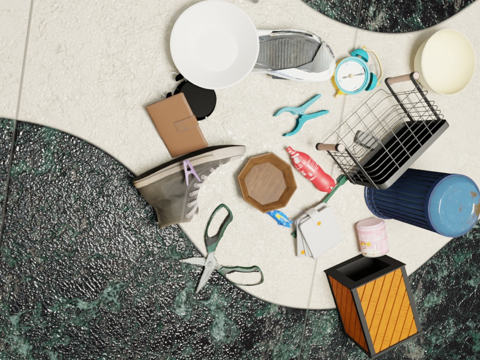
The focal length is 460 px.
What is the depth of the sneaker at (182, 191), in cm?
93.8
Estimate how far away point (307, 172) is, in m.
1.013
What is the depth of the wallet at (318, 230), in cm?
104.9
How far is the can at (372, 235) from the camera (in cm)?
108.9
